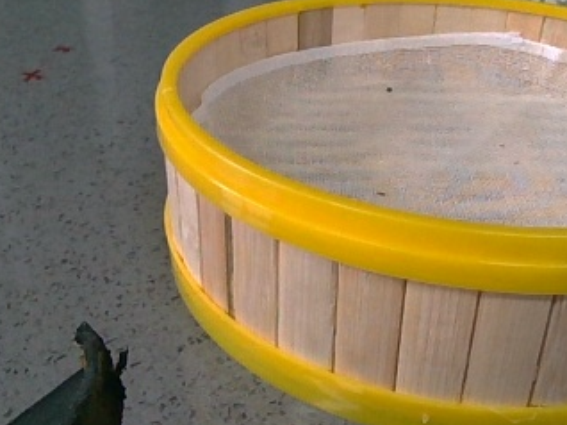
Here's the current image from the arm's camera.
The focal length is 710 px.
Operator: Can you tell if the spot at pixel (541, 147) is closer to the camera than the spot at pixel (113, 399)? Yes or no?
Robot: no
Operator: Given the spot at pixel (346, 299) and the spot at pixel (207, 18), return the one closer to the camera.
Robot: the spot at pixel (346, 299)
Operator: Identify the one closer to the camera: the spot at pixel (279, 336) or the spot at pixel (405, 256).
Robot: the spot at pixel (405, 256)
